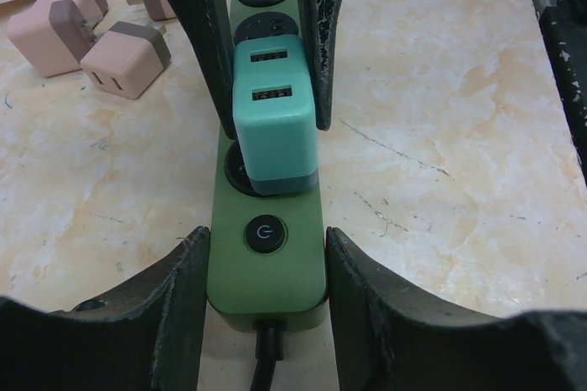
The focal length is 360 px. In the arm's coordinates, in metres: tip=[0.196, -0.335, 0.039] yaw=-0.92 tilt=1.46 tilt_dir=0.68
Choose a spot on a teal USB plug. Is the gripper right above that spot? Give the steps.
Teal USB plug: pixel (273, 98)
Spot straight below the gripper: (268, 237)
Offset right in the picture ≈ 0.012 m
Offset up in the picture ≈ 0.022 m
Picture right, in the arm's axes = (cos(yaw), sin(yaw)) = (cos(-0.92), sin(-0.92)) = (0.606, -0.796)
Picture up, in the arm's axes = (-sin(yaw), cos(yaw)) = (0.796, 0.606)
Move = offset right × picture right + offset up × picture up = 0.012 × (0.606, -0.796) + 0.022 × (0.796, 0.606) = (0.025, 0.004) m
Target = tip + move = (0.196, -0.335) + (0.025, 0.004) = (0.221, -0.331) m
Length of the move = √(0.025² + 0.004²) = 0.025 m
Lined up (within 0.02 m)? 0.025 ≥ 0.02, so no
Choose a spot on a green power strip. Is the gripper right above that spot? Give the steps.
Green power strip: pixel (266, 286)
Spot straight below the gripper: (268, 237)
Offset right in the picture ≈ 0.001 m
Offset up in the picture ≈ -0.023 m
Picture right, in the arm's axes = (cos(yaw), sin(yaw)) = (cos(-0.92), sin(-0.92)) = (0.606, -0.796)
Picture up, in the arm's axes = (-sin(yaw), cos(yaw)) = (0.796, 0.606)
Move = offset right × picture right + offset up × picture up = 0.001 × (0.606, -0.796) + (-0.023) × (0.796, 0.606) = (-0.018, -0.015) m
Target = tip + move = (0.196, -0.335) + (-0.018, -0.015) = (0.178, -0.350) m
Length of the move = √((-0.018)² + (-0.015)²) = 0.023 m
Lined up (within 0.02 m)? 0.023 ≥ 0.02, so no
